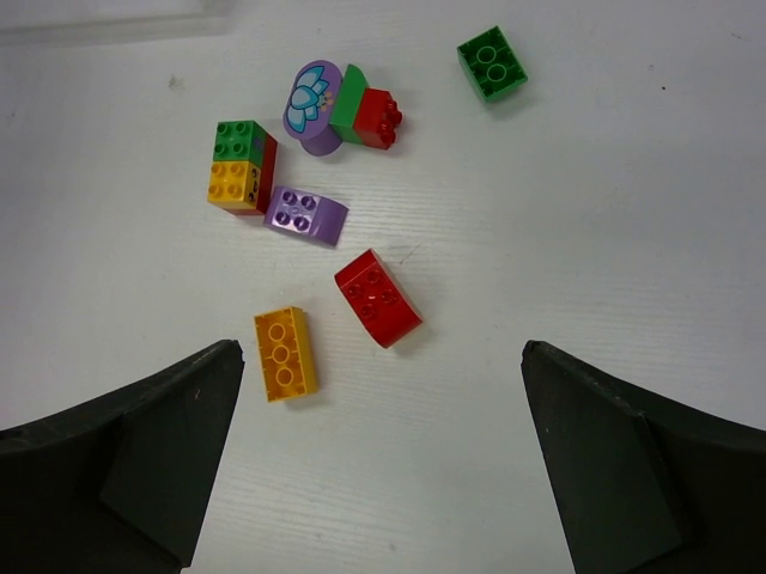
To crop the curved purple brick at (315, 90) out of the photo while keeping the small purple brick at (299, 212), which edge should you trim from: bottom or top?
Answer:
top
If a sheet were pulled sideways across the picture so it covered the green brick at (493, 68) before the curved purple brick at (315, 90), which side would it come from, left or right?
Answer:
right
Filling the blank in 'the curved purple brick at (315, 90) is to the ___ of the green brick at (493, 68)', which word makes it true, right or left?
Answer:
left
